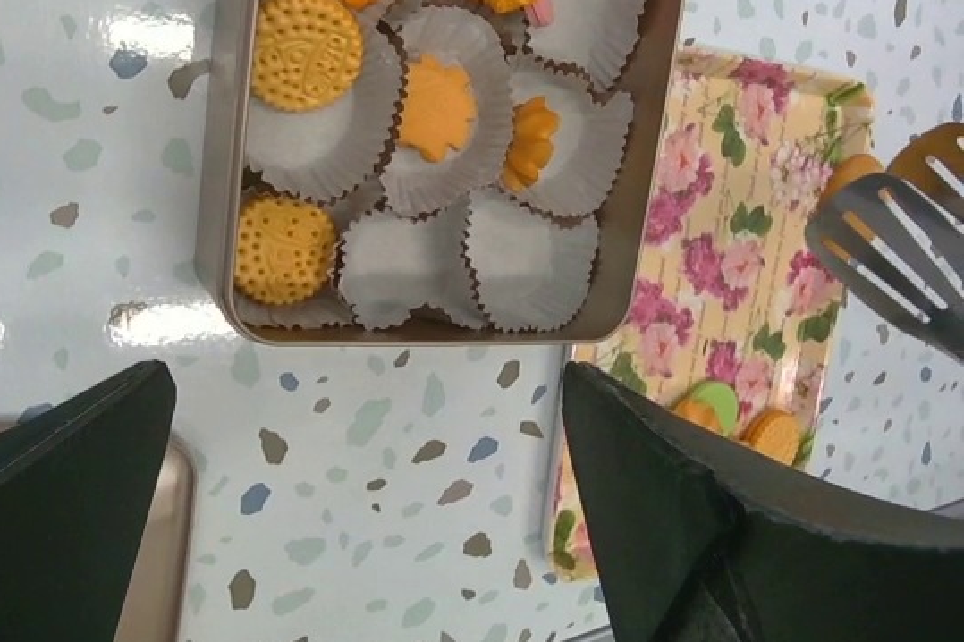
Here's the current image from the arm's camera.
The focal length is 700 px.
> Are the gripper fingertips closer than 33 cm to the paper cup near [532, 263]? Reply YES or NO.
YES.
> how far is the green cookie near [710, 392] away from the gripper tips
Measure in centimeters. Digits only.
33.3
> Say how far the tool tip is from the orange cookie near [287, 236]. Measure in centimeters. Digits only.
14.6
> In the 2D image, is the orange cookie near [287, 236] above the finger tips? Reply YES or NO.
YES.
